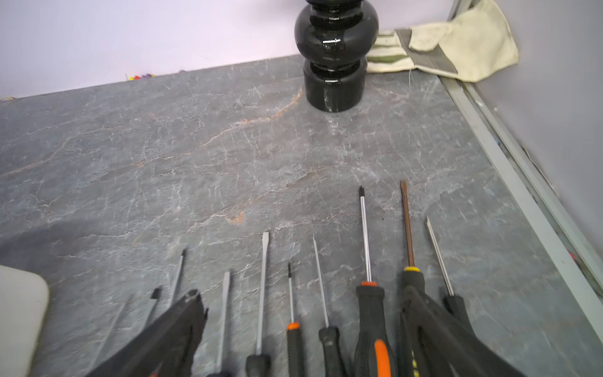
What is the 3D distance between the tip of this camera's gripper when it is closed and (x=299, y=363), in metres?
0.116

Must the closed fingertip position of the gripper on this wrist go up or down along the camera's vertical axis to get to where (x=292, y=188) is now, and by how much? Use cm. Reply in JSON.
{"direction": "up", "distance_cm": 4.6}

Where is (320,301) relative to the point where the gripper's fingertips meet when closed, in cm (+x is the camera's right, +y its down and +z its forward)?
(1.6, 5.4, 10.7)

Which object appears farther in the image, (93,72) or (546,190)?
(93,72)

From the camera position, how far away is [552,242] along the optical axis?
207 mm

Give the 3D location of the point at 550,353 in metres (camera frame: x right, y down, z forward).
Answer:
(0.198, 0.127, 0.168)

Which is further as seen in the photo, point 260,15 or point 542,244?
point 260,15

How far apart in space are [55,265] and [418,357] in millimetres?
370

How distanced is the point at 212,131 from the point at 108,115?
0.687 feet

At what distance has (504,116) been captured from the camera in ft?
1.020

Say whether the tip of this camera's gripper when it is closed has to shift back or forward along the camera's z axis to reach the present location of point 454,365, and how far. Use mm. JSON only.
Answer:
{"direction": "back", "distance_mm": 26}

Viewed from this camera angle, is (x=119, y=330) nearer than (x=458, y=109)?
Yes

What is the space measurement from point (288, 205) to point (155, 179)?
0.631 feet

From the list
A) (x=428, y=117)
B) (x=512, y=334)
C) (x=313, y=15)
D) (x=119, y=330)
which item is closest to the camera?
(x=512, y=334)

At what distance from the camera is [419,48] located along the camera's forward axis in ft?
1.178

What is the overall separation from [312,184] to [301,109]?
0.415 feet

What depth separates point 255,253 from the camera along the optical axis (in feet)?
0.751

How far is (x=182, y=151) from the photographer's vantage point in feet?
1.017

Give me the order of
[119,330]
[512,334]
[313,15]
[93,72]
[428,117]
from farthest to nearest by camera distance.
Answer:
1. [93,72]
2. [428,117]
3. [313,15]
4. [119,330]
5. [512,334]

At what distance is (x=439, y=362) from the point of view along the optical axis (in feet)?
0.258

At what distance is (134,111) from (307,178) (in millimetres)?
335

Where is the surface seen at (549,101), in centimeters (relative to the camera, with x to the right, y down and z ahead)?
(33.0, -10.2, 28.2)

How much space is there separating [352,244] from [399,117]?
0.614ft

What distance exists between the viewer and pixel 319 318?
19.5cm

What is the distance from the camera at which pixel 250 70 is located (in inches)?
15.48

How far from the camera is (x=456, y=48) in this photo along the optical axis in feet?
1.190

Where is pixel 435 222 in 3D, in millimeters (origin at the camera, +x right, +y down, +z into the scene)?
(143, 38, 227)
